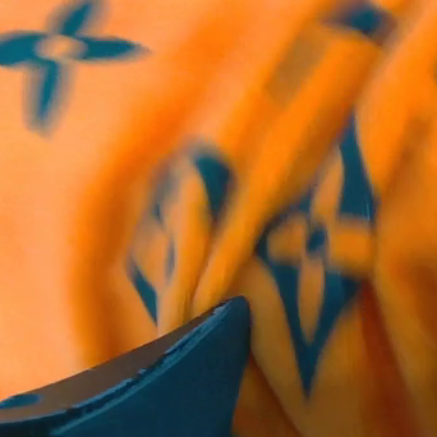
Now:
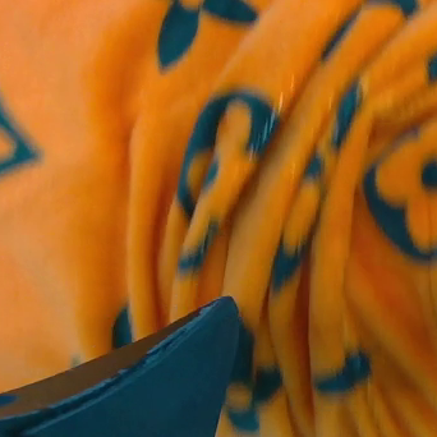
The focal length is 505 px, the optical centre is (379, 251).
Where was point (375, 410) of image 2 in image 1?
hidden
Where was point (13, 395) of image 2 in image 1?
on the gripper
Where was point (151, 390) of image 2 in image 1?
on the gripper
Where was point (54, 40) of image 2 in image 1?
out of view
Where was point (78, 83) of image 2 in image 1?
out of view
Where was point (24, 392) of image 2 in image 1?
on the gripper
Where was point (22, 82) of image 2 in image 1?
out of view
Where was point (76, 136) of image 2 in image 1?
out of view
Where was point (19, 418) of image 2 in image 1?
on the gripper
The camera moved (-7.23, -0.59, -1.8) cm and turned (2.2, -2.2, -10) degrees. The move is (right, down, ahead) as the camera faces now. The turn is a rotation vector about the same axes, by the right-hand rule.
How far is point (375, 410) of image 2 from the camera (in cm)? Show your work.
Match in image 1: hidden, so can't triangulate
Estimated depth ≈ 21.2 cm
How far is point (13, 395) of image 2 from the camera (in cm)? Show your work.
Match in image 1: it moves with the camera, so can't triangulate
Estimated depth ≈ 7.8 cm
